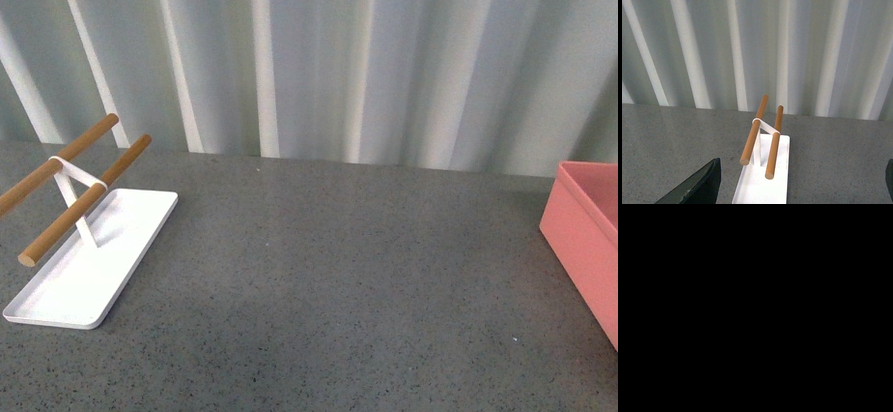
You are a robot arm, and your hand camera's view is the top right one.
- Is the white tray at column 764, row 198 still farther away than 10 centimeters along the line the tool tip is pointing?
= yes
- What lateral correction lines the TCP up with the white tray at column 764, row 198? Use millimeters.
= left by 48
